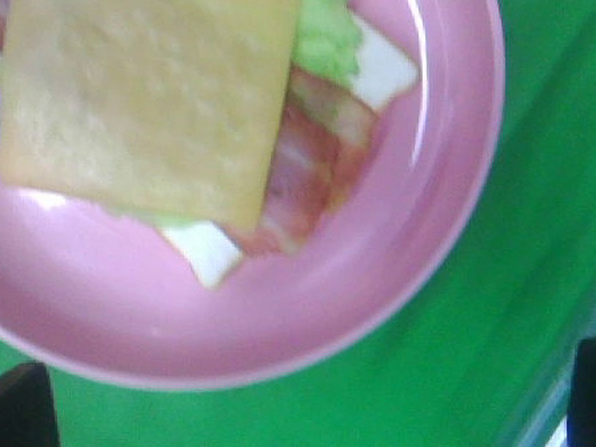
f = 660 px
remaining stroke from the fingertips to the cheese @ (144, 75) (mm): 126
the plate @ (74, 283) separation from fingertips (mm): 148
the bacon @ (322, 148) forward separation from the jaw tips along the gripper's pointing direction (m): 0.12
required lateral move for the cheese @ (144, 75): left
